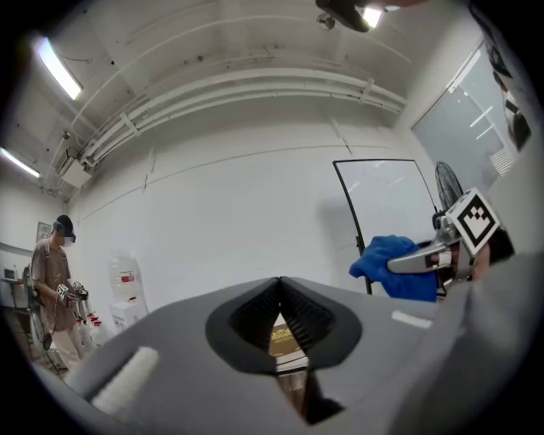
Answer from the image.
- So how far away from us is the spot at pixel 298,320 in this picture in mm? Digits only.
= 76
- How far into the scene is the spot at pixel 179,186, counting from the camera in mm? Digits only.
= 1143
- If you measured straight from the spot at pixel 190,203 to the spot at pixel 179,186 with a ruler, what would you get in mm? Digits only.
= 272
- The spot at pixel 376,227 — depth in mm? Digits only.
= 743
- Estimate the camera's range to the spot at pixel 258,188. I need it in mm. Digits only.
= 1142
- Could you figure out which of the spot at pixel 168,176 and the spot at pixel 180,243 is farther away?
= spot at pixel 168,176
